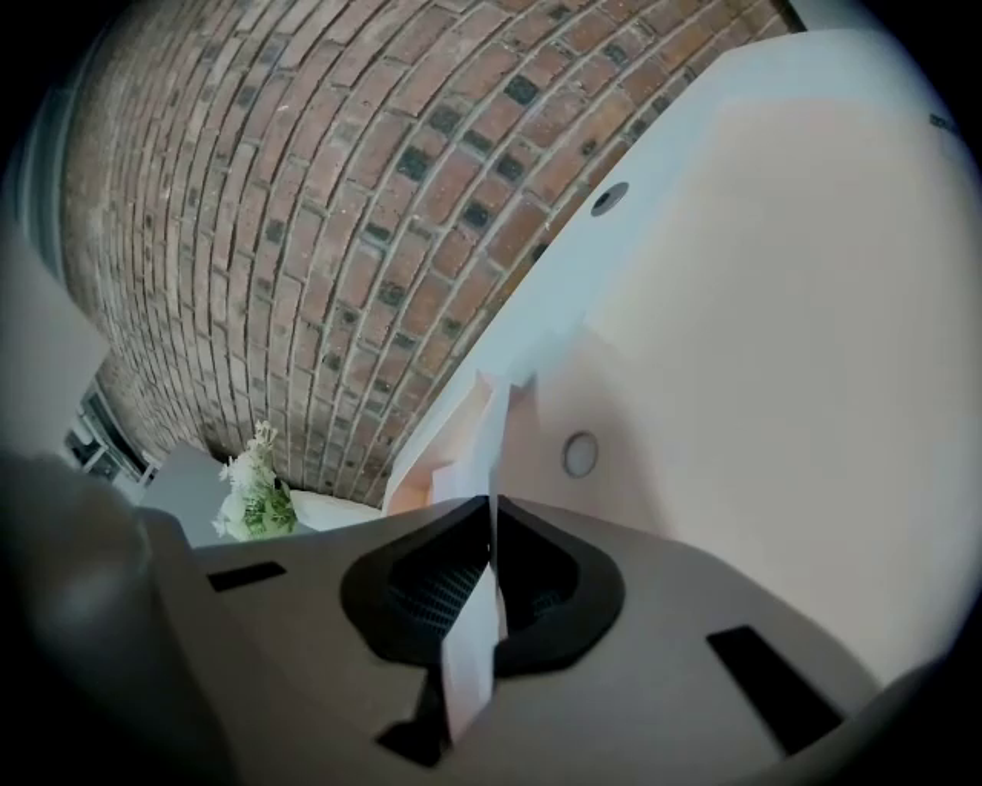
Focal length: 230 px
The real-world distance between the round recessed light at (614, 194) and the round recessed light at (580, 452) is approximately 306 mm.
